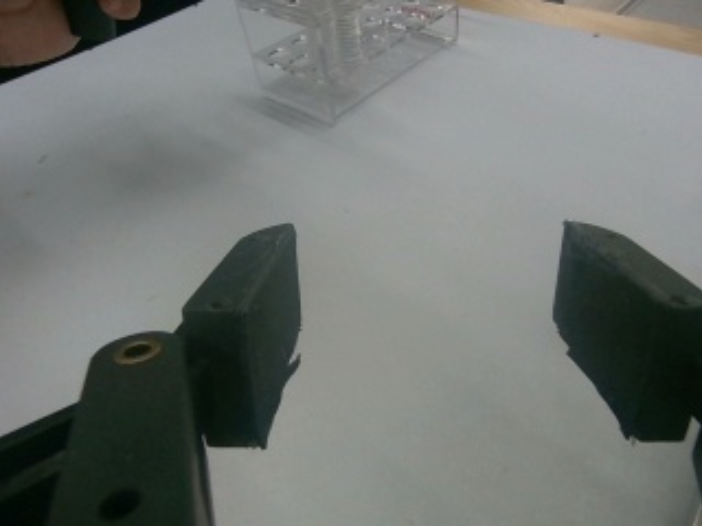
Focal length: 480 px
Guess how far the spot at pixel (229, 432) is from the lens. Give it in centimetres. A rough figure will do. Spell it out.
Eight centimetres.
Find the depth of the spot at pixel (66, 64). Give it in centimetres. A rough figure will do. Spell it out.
Forty-seven centimetres.
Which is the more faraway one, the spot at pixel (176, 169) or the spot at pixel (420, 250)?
The spot at pixel (176, 169).
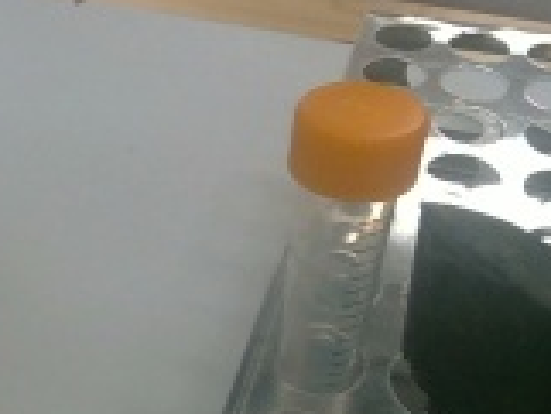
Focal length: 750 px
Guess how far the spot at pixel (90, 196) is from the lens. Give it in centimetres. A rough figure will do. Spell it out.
Thirty centimetres.
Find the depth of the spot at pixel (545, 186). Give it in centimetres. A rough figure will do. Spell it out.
Twenty centimetres.
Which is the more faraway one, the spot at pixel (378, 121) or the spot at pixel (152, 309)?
The spot at pixel (152, 309).
